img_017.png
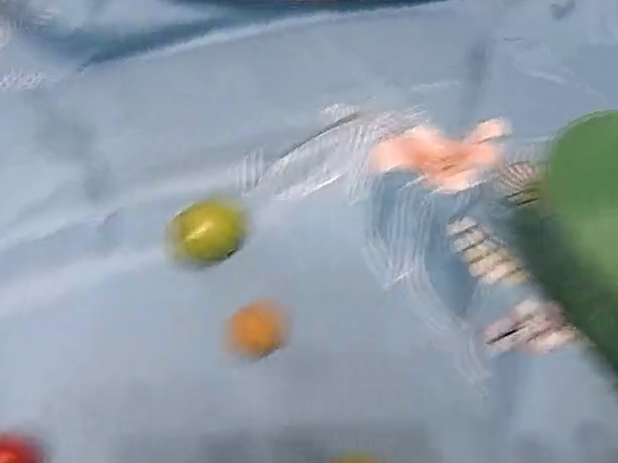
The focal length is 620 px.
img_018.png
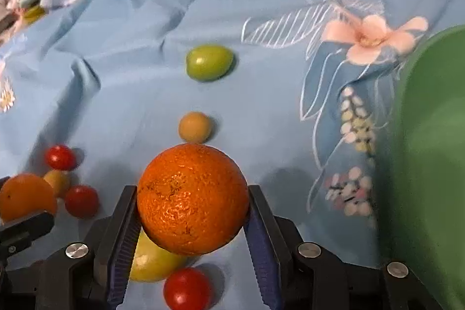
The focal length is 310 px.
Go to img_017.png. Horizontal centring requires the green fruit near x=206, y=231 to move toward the right.
